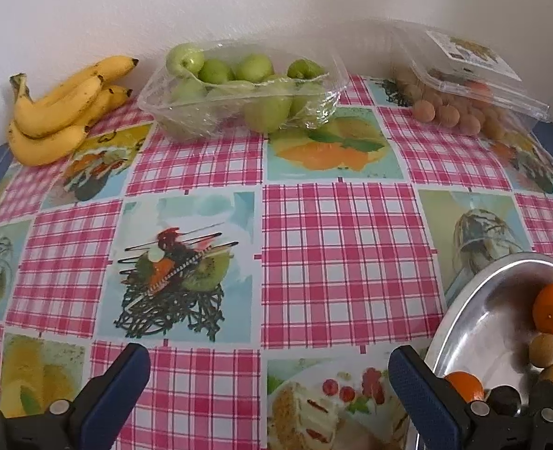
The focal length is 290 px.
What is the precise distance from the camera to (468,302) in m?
0.138

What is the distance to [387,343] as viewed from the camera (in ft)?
0.514

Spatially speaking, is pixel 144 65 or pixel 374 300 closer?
pixel 374 300

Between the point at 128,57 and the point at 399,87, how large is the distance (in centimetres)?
34.0

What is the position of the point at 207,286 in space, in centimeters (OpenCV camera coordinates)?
(-4.6, 4.0, 18.5)

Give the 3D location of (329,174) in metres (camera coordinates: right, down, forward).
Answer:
(0.043, -0.042, 0.230)

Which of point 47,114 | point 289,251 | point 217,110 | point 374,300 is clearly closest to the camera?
point 374,300

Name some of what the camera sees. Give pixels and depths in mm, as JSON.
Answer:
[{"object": "bowl", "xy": [472, 292], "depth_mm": 138}]

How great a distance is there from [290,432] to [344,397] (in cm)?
3.7

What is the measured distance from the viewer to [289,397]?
0.143 meters

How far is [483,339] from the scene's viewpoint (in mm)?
149

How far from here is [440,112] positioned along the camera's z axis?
26.6cm

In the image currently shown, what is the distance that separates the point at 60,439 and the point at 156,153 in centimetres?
26.2

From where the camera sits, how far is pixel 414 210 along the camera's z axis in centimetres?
20.9

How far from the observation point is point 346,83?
0.220 m

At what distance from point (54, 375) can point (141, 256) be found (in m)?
0.122

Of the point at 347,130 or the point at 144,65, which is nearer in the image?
the point at 347,130

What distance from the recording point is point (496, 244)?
7.44 inches
